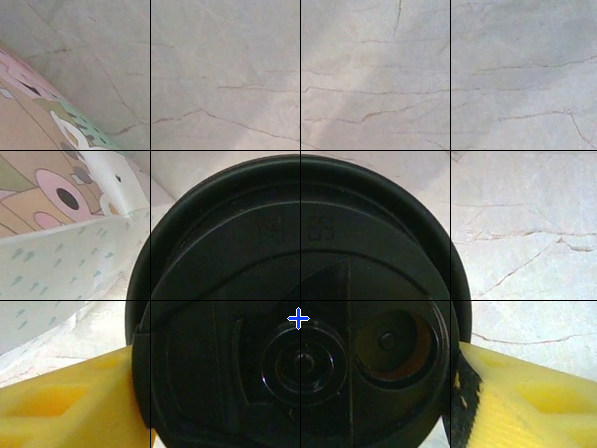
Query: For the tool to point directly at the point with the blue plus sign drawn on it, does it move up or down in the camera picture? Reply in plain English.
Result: In the picture, up.
